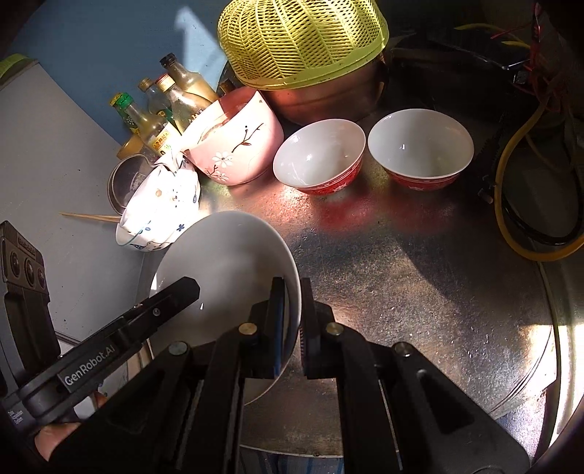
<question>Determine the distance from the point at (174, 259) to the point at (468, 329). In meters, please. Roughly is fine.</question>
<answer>Around 0.23 meters</answer>
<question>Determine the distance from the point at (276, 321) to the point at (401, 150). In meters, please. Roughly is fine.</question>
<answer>Around 0.22 meters</answer>
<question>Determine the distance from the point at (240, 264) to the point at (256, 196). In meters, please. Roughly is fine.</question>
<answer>Around 0.19 meters</answer>
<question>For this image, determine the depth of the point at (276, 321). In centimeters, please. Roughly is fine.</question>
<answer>Around 8 centimeters</answer>
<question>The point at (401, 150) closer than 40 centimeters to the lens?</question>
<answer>Yes</answer>
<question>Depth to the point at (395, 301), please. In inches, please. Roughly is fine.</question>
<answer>Around 7 inches</answer>
